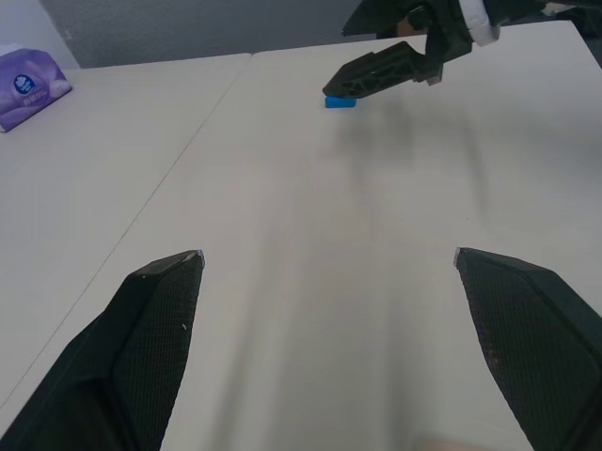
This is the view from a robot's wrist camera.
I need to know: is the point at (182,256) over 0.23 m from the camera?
no
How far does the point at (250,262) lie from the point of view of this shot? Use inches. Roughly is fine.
10 in
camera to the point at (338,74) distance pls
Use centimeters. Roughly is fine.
27 cm
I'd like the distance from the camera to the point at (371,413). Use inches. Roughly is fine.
7 in
